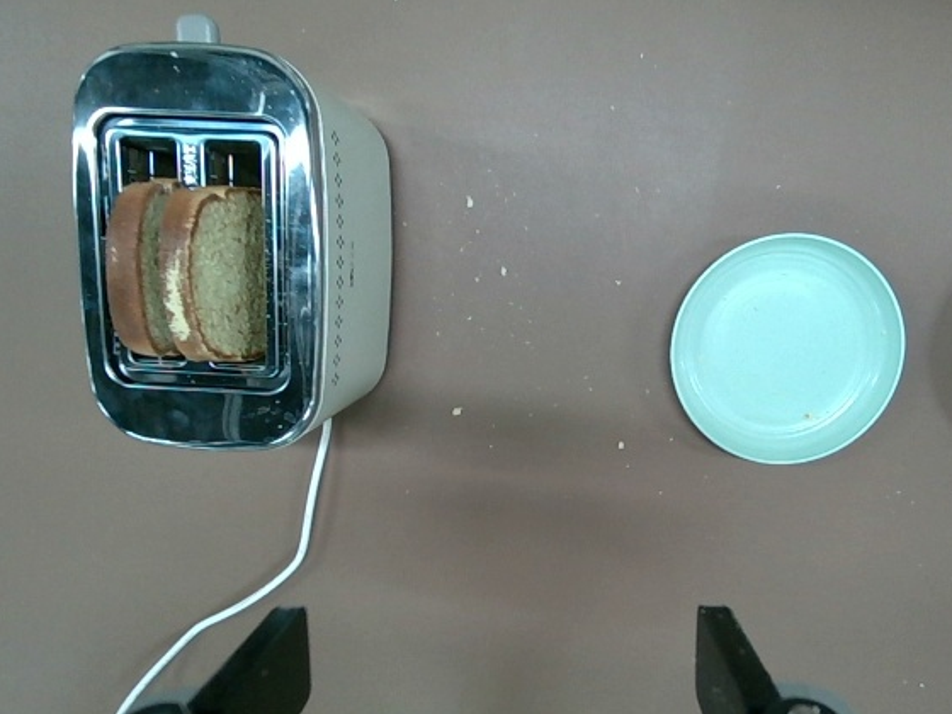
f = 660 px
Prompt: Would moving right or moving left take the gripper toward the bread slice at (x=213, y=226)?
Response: Left.

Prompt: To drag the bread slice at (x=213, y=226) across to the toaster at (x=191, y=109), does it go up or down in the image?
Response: Up.

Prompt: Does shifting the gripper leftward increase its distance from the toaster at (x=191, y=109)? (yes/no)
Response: No.

